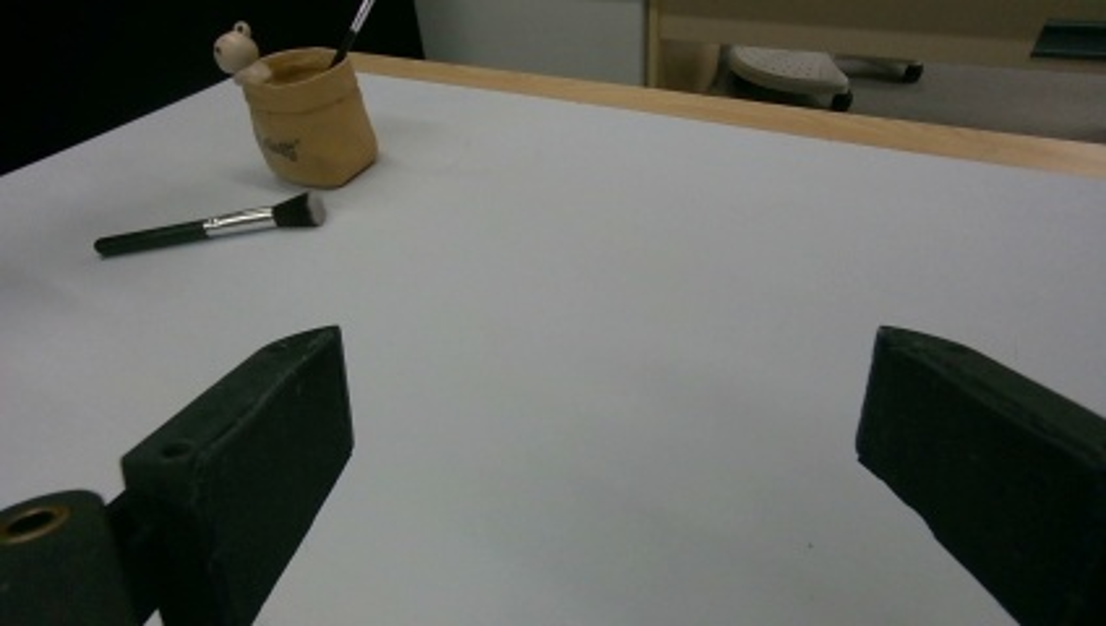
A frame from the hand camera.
Which way should the camera turn, left or right, for the tan cup to still be visible after whatever is at the centre of the current view has left the frame?
(a) left
(b) right
-> a
Would the centre of the photo get closer to the tan cup if the tan cup were nudged slightly leftward?
(a) no
(b) yes
-> a
